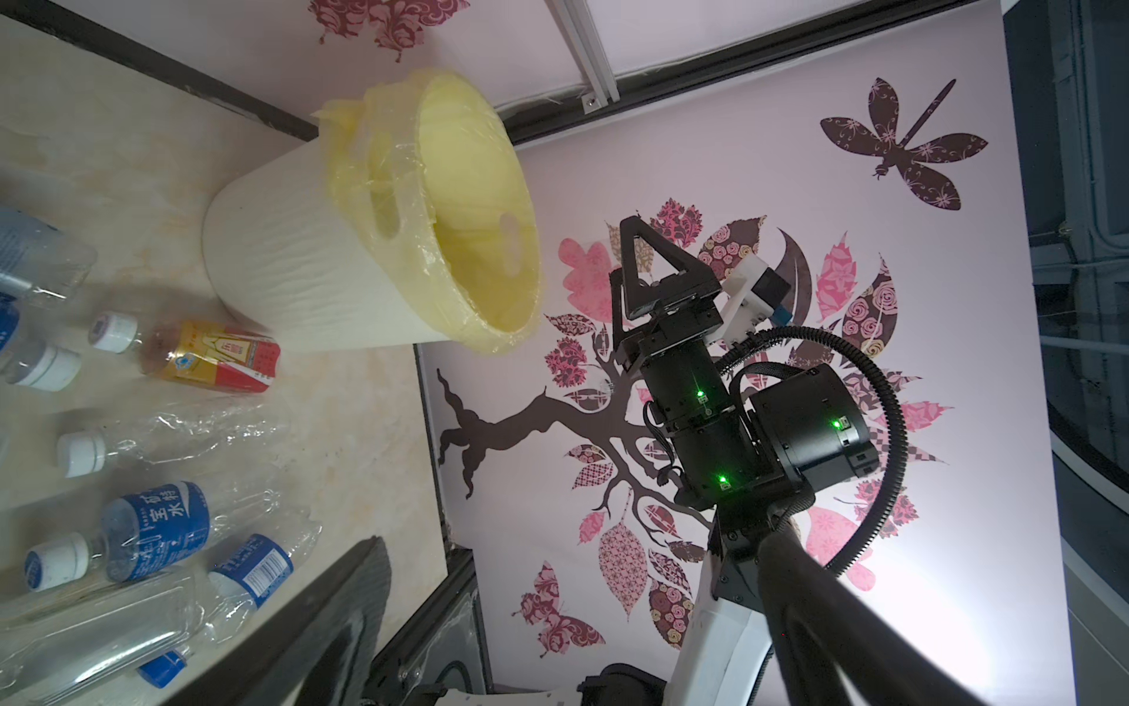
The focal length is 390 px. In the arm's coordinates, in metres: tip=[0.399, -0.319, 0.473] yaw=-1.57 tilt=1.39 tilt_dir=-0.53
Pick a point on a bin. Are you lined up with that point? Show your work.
Bin: at (293, 256)
Where the gripper would land, going straight down: left of the picture
Offset right in the picture: about 0.081 m
Offset up in the picture: about 0.258 m
Picture right, in the arm's axes = (cos(yaw), sin(yaw)) = (cos(-1.57), sin(-1.57)) = (0.001, -1.000)
Picture up, in the arm's axes = (-sin(yaw), cos(yaw)) = (1.000, 0.001)
Move = offset right * picture right + offset up * picture up = 0.081 * (0.001, -1.000) + 0.258 * (1.000, 0.001) = (0.258, -0.081) m
Target = tip + move = (0.399, -0.319) + (0.258, -0.081) = (0.657, -0.400) m
Length of the move = sqrt(0.258^2 + (-0.081)^2) = 0.270 m
Lined up (within 0.02 m)? 0.270 >= 0.02, so no
